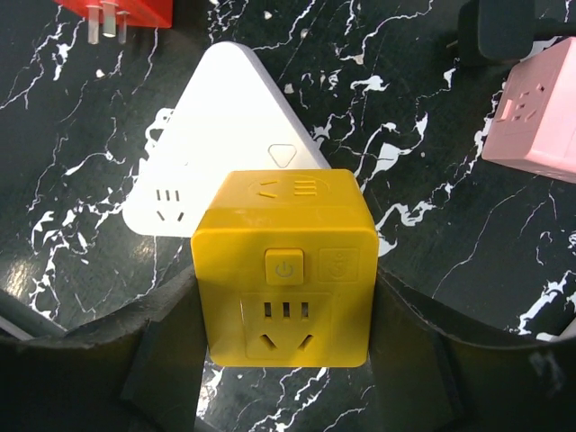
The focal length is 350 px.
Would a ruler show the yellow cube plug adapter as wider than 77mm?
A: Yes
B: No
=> B
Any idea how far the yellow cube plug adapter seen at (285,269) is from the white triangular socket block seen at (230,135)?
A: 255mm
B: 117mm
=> B
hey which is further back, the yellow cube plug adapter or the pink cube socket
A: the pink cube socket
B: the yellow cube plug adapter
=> A
